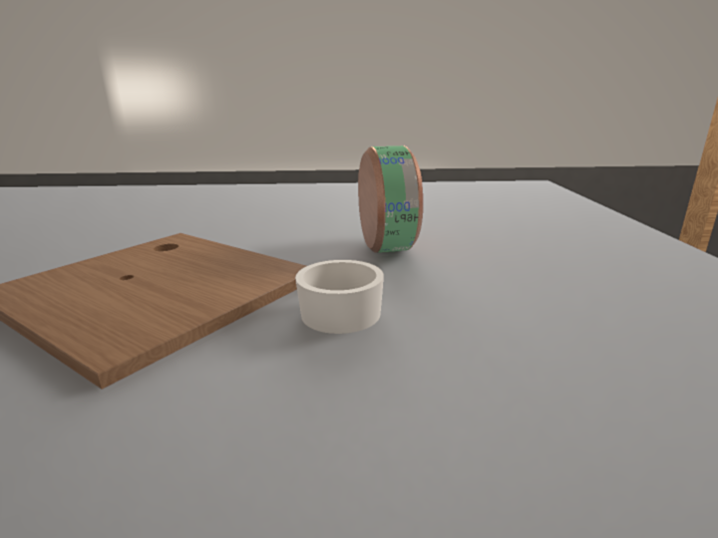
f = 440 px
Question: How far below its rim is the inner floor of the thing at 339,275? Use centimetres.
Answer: 2

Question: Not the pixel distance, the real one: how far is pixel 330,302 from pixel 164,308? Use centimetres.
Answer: 10

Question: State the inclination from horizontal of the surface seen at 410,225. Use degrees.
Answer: 75

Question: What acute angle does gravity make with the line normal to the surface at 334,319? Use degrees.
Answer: 86

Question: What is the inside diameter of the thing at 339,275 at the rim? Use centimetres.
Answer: 4

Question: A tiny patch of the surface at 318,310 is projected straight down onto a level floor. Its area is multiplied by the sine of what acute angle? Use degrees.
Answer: 4

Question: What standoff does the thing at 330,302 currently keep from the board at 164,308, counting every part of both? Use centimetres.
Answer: 2

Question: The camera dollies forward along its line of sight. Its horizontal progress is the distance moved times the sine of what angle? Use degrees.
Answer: 68

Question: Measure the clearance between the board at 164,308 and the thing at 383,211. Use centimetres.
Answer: 5

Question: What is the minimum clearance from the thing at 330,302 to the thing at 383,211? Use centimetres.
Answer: 6

